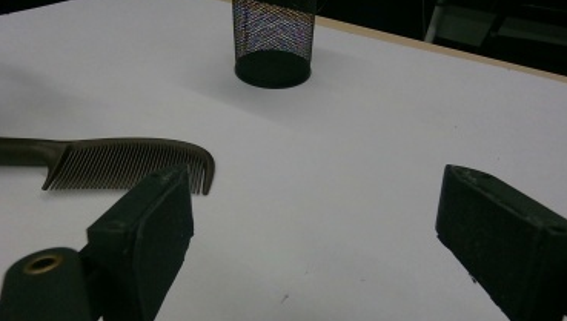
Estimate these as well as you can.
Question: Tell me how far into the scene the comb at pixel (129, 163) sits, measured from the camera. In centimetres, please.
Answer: Approximately 23.7 cm.

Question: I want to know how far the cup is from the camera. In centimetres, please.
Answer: 30.5 cm, roughly.

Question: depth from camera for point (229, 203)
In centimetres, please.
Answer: Close to 22.2 cm.

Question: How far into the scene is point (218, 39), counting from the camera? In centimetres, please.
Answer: 42.9 cm from the camera.

